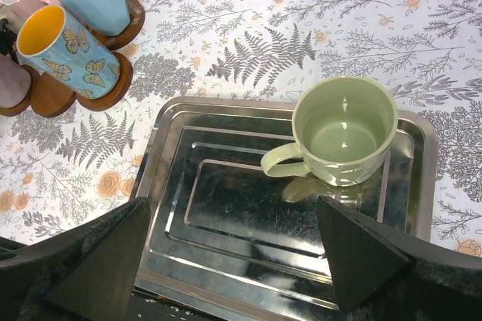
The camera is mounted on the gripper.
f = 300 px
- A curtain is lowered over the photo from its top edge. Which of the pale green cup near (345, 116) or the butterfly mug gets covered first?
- The butterfly mug.
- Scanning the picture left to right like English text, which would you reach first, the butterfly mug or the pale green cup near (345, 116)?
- The butterfly mug.
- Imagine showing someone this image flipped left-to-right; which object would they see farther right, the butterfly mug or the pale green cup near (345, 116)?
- The butterfly mug.
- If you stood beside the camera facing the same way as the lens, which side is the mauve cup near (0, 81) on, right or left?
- Left.
